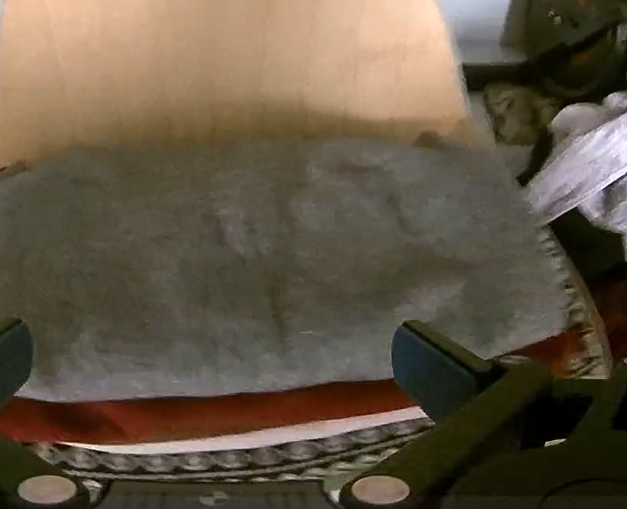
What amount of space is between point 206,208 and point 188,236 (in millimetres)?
31

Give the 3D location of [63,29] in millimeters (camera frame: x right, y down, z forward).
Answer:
(-213, -194, 430)

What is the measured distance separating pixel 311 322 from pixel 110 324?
0.376ft

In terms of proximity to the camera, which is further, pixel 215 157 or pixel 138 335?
pixel 215 157

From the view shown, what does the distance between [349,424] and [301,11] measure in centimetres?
35.9

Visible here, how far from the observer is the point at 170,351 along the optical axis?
296 millimetres

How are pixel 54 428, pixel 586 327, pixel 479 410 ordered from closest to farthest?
pixel 479 410
pixel 54 428
pixel 586 327

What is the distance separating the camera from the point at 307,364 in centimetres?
32.3

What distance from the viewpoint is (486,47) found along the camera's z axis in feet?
5.943

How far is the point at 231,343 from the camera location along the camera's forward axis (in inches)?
12.24

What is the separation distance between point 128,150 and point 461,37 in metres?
1.665

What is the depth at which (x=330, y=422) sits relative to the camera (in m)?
0.345

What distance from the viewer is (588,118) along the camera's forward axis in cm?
58.4

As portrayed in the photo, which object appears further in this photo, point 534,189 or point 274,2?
point 534,189

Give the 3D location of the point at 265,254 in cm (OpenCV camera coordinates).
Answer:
(-3.0, 0.0, 36.5)

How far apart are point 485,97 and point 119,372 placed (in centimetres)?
156.8

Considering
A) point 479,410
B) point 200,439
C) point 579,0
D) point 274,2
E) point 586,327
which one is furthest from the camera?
point 579,0

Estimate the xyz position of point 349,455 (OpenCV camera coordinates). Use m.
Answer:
(0.026, 0.130, 0.354)

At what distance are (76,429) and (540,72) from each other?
5.467 feet

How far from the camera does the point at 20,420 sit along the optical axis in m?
0.275

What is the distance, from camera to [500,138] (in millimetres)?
1541

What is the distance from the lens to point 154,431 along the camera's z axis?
0.307 metres

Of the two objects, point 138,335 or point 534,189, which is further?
point 534,189
